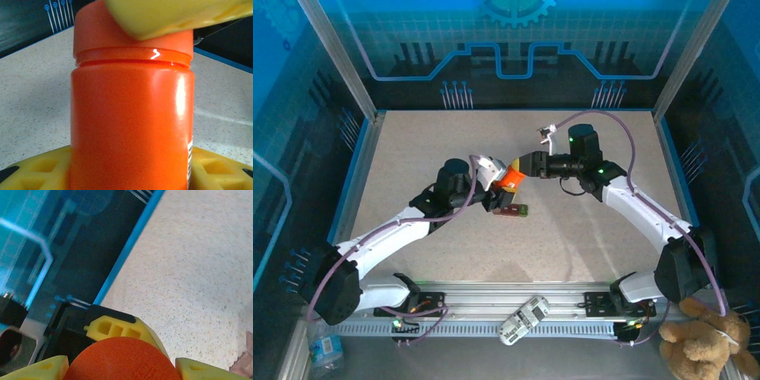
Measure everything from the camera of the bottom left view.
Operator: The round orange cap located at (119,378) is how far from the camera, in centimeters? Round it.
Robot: Approximately 7 cm.
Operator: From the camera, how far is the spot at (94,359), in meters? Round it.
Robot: Looks like 0.08 m.
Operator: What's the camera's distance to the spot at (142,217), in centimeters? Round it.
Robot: Approximately 73 cm.
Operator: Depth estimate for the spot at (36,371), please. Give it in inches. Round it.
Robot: 3 in from the camera.
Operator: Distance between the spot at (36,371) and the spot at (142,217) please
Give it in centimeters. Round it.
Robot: About 72 cm.
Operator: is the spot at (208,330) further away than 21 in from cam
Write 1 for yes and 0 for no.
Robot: 0
